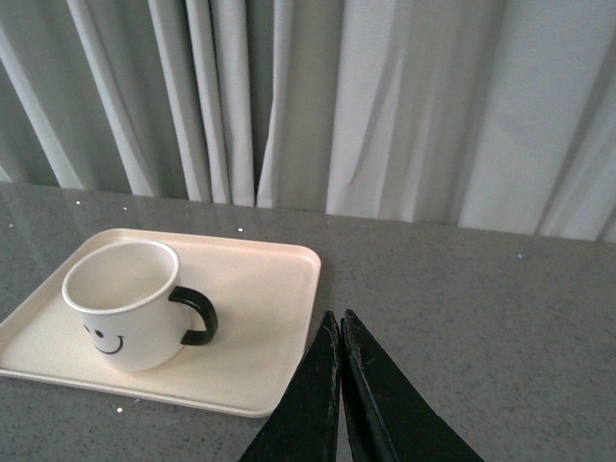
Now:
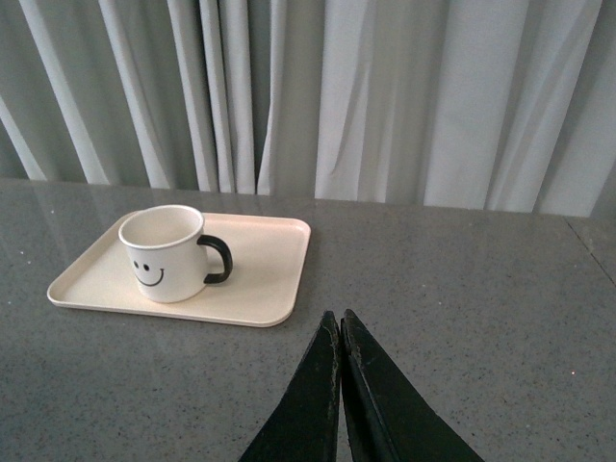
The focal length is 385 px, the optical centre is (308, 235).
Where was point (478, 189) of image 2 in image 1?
[531, 210]
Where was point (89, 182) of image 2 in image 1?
[61, 185]
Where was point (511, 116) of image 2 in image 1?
[586, 123]
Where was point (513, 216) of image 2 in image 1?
[571, 243]
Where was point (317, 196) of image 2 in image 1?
[329, 212]
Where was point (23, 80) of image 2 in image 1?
out of view
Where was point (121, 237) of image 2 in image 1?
[65, 294]
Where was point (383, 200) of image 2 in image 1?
[410, 219]
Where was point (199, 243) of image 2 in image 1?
[172, 299]
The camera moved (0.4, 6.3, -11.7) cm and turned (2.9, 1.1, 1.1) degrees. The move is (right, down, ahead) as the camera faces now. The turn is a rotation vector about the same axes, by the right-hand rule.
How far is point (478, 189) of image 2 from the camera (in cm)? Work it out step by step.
Same point in image 1: (531, 210)
Lens distortion: small
Without the rotation = (531, 210) rotated by (-2.9, -1.1, -1.1) degrees = (520, 226)
Disparity in x = 520 - 478 = 42 px
Pixels from centre = 520 - 308 = 212 px
Depth = (focal length * move right - pixels from centre * move ahead) / disparity = (385 * 0.4 - 212 * (-11.7)) / 42 = (154 - (-2480.4)) / 42 = 2634.4 / 42 = 62.7 cm
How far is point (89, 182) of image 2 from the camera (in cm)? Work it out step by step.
Same point in image 1: (61, 185)
Lens distortion: small
Without the rotation = (61, 185) rotated by (-2.9, -1.1, -1.1) degrees = (51, 209)
Disparity in x = 51 - 89 = -38 px
Pixels from centre = 51 - 308 = -257 px
Depth = (focal length * move right - pixels from centre * move ahead) / disparity = (385 * 0.4 - (-257) * (-11.7)) / (-38) = (154 - 3006.9) / (-38) = -2852.9 / (-38) = 75.1 cm
